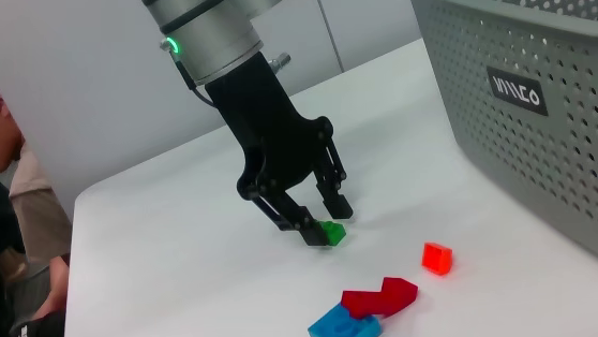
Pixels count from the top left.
Operator: Sweeping across the image from its left edge, which of the small red block at (x=437, y=257) or the small green block at (x=334, y=232) would the gripper draw level with first?
[1] the small green block [2] the small red block
Robot: [1] the small green block
Operator: For a grab at the centre of this view, which way should the robot correct to get the small red block at (x=437, y=257), left or right?
[1] left [2] right
Robot: [2] right
